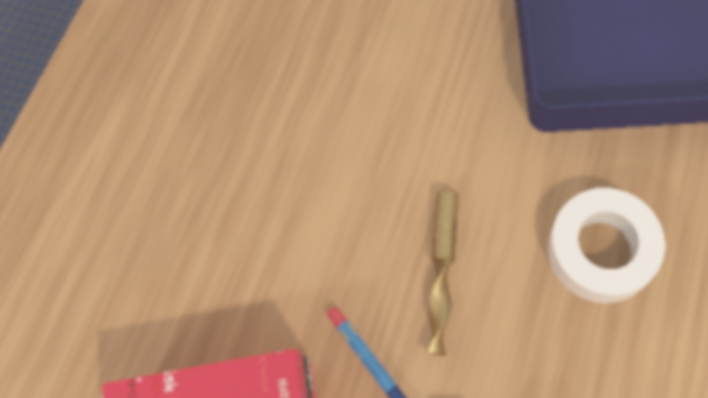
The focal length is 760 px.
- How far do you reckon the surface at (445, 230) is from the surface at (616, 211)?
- 91 millimeters
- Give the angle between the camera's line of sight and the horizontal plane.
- 69 degrees
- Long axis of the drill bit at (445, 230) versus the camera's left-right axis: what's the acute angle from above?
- 84 degrees
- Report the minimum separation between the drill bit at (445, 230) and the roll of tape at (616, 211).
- 50 millimeters
